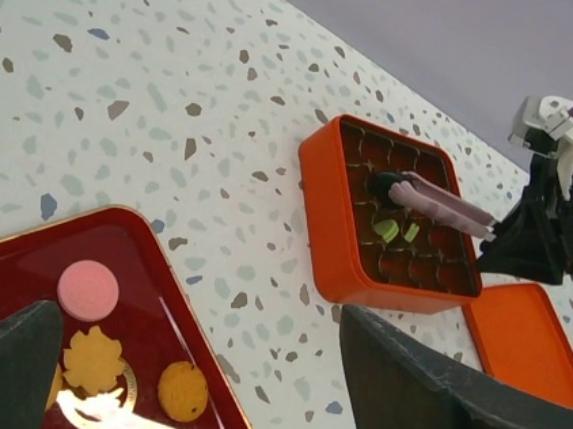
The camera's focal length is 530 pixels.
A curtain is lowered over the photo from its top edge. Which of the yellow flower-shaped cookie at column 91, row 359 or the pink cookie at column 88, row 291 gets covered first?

The pink cookie.

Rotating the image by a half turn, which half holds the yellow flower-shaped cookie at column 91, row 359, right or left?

Right.

